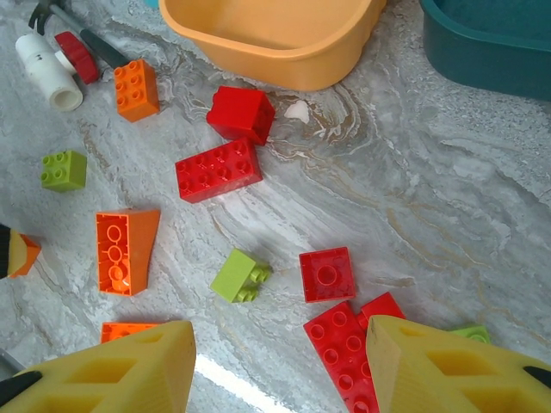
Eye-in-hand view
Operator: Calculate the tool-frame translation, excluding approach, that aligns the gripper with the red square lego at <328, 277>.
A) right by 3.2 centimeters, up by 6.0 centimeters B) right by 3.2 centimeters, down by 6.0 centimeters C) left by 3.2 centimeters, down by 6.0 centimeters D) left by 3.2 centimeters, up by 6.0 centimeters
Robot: B
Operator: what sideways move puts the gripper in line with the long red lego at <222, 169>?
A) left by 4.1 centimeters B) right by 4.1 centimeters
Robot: A
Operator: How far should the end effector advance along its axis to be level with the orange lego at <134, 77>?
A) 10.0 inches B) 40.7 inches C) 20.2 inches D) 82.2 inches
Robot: A
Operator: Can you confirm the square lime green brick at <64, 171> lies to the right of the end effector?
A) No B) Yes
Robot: A
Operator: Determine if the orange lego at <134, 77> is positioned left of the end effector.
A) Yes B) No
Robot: A
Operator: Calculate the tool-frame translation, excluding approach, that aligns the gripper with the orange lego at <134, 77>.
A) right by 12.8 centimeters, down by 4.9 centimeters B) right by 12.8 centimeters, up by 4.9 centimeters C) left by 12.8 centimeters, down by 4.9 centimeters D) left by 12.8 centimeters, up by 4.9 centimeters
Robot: D
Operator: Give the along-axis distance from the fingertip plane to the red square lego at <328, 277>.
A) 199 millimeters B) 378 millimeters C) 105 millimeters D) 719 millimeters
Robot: C
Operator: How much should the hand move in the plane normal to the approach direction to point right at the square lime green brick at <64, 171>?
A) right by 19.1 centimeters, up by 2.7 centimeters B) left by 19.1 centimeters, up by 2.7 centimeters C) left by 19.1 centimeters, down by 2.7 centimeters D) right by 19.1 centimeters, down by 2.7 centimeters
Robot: C
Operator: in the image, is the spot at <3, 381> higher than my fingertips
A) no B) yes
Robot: A
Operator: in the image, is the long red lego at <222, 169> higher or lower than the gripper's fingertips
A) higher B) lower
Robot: A
